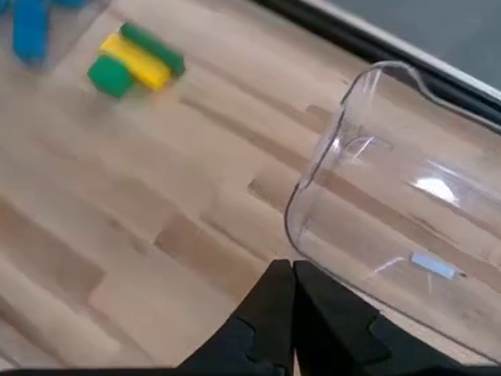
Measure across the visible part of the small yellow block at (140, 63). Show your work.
True size ~ 7.7 cm
Opposite edges: (106, 39), (167, 83)
Apparent size = sqrt((167 - 106)**2 + (83 - 39)**2) = 75 px
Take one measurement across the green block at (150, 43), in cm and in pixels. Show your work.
True size ~ 7.8 cm
Opposite edges: (124, 24), (183, 69)
Apparent size = sqrt((183 - 124)**2 + (69 - 24)**2) = 74 px
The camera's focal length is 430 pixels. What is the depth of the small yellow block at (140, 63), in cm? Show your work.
Distance from the camera = focal length * true size / apparent size = 430 * 7.7 / 75 = 44.1 cm
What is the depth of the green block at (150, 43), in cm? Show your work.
Distance from the camera = focal length * true size / apparent size = 430 * 7.8 / 74 = 45.3 cm
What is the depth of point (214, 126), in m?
0.436
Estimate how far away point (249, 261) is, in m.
0.398
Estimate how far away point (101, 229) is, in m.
0.410
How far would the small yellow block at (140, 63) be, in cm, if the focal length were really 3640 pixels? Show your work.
Distance from the camera = focal length * true size / apparent size = 3640 * 7.7 / 75 = 373.7 cm
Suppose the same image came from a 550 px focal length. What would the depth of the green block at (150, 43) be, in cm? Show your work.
Distance from the camera = focal length * true size / apparent size = 550 * 7.8 / 74 = 58.0 cm
